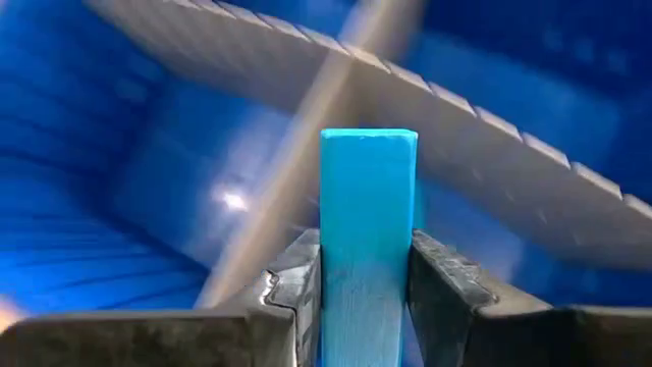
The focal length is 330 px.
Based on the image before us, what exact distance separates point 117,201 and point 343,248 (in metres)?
0.44

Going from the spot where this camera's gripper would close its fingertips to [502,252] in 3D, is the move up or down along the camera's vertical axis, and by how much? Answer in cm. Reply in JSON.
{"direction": "down", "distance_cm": 5.7}

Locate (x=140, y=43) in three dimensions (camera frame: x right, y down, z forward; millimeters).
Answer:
(-217, -159, 368)

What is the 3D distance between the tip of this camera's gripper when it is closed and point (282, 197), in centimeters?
13.0

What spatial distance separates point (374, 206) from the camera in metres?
0.09

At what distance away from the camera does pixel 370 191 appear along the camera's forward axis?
87mm

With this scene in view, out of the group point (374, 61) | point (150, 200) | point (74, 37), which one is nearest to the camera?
point (374, 61)

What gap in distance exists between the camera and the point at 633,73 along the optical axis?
0.31m

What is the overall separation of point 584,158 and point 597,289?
0.15 meters

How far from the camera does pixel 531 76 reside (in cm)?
36.4

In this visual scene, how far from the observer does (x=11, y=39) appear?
274 mm

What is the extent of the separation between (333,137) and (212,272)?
0.35m

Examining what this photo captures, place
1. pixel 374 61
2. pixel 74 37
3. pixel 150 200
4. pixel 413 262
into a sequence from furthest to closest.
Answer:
pixel 150 200 > pixel 74 37 > pixel 374 61 > pixel 413 262

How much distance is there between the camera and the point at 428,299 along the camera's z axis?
0.08 meters

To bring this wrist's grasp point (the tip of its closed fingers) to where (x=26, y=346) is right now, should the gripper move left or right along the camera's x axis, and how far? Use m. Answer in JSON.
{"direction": "left", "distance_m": 0.043}

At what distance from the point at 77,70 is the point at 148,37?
77 millimetres

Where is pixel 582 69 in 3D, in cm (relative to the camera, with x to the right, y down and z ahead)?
(25.5, -11.6, 33.2)

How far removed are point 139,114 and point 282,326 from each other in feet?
1.48

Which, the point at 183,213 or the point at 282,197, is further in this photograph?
the point at 183,213

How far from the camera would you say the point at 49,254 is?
0.27m

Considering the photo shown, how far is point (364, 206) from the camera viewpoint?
0.289ft

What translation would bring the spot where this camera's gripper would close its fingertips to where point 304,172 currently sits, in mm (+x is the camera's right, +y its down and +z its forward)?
(-32, -27, 146)

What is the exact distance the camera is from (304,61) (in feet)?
0.82

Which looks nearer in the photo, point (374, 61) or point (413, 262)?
point (413, 262)

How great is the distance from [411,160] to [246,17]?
199 mm

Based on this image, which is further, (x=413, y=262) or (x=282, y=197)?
(x=282, y=197)

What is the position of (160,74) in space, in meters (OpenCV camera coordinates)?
(-0.223, -0.142, 0.423)
